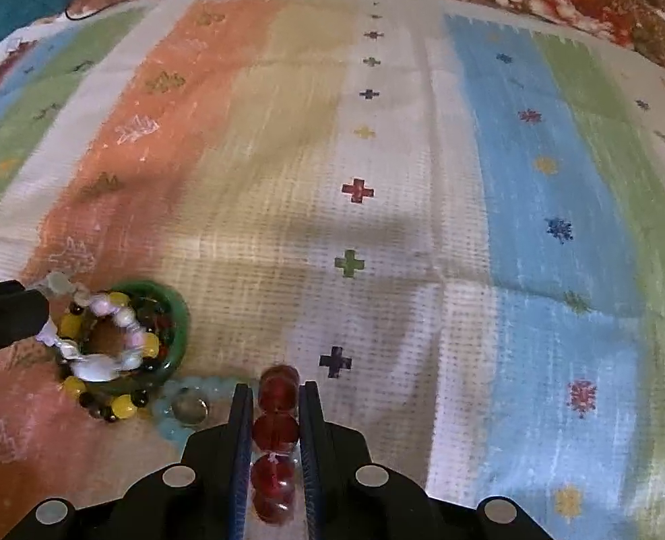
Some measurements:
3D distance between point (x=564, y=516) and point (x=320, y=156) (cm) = 26.7
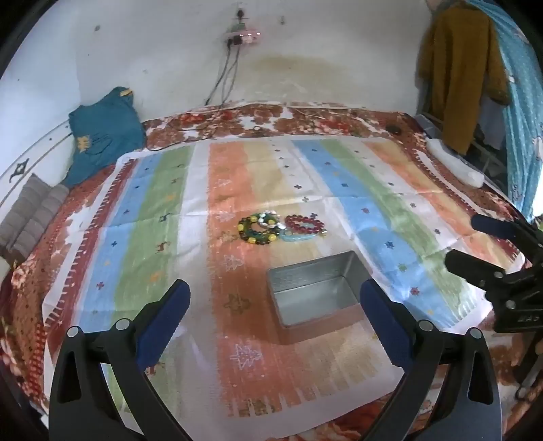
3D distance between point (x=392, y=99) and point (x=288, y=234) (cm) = 123.3
